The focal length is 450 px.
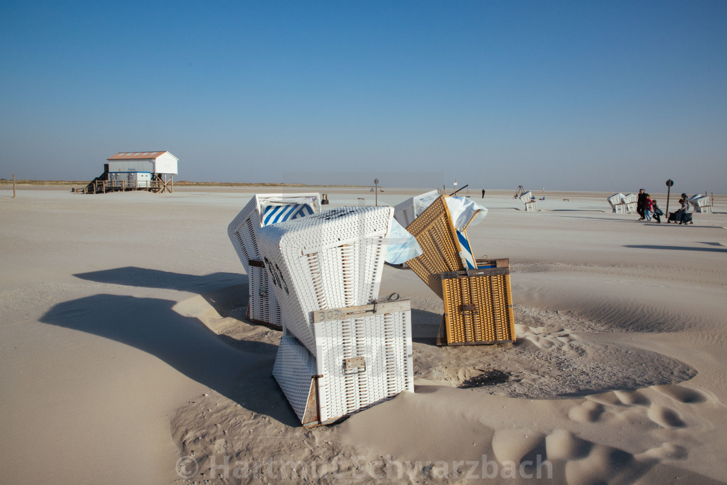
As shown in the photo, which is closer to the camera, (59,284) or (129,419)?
(129,419)

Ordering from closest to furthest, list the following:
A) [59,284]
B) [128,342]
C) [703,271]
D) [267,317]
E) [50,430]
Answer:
1. [50,430]
2. [128,342]
3. [267,317]
4. [59,284]
5. [703,271]

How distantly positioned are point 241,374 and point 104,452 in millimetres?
1493

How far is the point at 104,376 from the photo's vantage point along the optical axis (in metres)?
4.21

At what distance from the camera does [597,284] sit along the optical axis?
8414 millimetres

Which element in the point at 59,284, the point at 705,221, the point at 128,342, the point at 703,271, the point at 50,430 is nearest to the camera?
the point at 50,430

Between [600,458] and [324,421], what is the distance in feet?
6.44

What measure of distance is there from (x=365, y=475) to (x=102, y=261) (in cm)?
909

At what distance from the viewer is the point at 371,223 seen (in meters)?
3.64

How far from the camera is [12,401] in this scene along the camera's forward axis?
3.68 m

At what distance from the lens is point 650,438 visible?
128 inches

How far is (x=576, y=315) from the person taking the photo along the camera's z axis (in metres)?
6.94

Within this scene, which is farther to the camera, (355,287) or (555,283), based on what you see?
(555,283)

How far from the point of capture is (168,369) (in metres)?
4.50

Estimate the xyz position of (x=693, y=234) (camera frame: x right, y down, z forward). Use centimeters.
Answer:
(1256, -30, 1720)

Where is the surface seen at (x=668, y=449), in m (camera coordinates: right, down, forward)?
(2.09, 1.42, 3.10)

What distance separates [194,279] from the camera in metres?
8.77

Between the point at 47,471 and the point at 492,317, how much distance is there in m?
4.50

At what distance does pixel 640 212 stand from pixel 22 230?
2746 centimetres

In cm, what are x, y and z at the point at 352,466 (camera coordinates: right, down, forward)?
(-8, 152, 308)

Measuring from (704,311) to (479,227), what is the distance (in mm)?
12918

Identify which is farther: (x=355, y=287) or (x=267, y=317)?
(x=267, y=317)

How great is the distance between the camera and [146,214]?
857 inches
